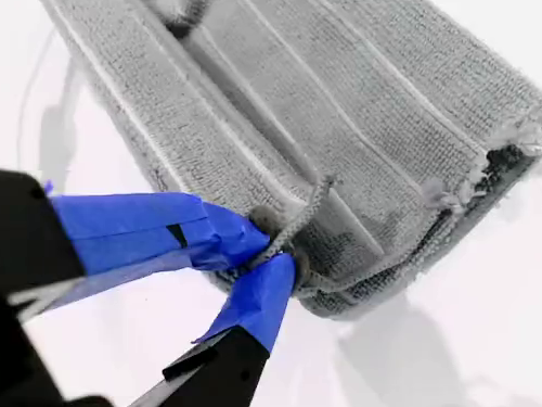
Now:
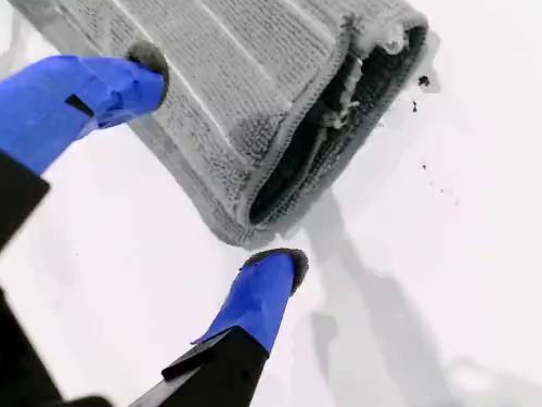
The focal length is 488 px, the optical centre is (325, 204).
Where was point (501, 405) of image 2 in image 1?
out of view
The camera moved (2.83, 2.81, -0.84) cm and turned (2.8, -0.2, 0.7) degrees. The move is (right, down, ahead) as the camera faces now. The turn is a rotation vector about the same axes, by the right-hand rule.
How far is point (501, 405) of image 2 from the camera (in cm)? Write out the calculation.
Match in image 1: out of view, so can't triangulate
Depth by eye ~ 15.5 cm
